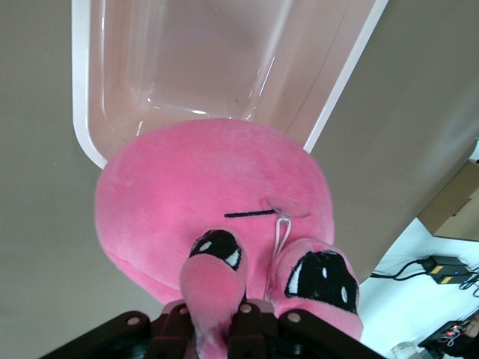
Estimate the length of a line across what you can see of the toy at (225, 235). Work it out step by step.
True span ≈ 16.1 cm
Endpoints: (105, 253), (332, 221)
Span in the image = √((332 - 105)² + (253 - 221)²) = 229 px
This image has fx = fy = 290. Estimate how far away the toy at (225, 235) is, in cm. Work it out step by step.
Depth = focal length · true span / span in the image = 290 · 16.1 / 229 = 20.4 cm
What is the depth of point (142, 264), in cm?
19.0
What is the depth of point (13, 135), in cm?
38.9
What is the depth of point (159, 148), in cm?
21.1
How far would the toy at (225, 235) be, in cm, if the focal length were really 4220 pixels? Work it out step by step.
Depth = focal length · true span / span in the image = 4220 · 16.1 / 229 = 296.7 cm
